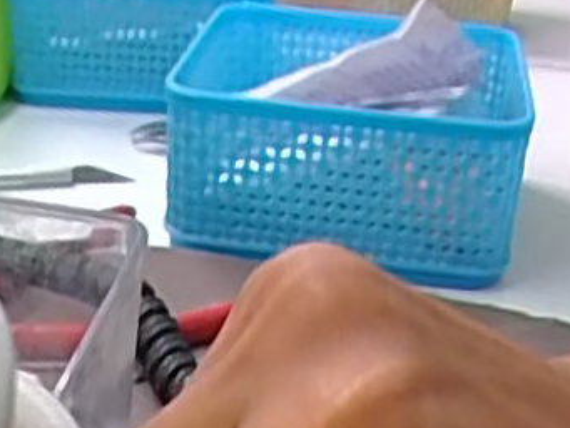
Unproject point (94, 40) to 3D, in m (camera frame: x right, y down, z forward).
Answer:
(-0.090, -0.082, 0.552)

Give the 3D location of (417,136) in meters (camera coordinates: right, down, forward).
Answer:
(0.044, -0.026, 0.394)

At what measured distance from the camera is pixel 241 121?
1.309 ft

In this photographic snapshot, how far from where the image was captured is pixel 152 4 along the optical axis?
0.543 meters

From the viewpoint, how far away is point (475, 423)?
6.55 inches

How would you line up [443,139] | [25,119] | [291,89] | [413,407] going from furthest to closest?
[25,119] > [291,89] > [443,139] > [413,407]

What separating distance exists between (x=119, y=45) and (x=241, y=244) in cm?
17.2

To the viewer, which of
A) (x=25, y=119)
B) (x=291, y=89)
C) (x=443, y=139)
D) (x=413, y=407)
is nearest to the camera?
(x=413, y=407)

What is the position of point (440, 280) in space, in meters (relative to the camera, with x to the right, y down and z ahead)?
(0.055, 0.023, 0.416)

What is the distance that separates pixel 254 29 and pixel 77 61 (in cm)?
9.3

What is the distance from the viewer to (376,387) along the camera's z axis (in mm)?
156

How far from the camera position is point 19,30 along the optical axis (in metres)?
0.551

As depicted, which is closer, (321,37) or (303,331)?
(303,331)

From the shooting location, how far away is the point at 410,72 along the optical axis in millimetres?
471

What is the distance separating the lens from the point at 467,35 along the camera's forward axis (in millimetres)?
480

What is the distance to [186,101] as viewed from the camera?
15.90 inches

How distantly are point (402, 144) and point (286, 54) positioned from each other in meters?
0.137

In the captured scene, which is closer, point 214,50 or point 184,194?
point 184,194

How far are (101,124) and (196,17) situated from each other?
72 millimetres

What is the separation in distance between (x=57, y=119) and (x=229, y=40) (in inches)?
4.10

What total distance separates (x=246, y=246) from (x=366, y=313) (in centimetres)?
25.0

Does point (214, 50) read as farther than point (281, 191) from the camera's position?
Yes

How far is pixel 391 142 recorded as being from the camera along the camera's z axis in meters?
0.399
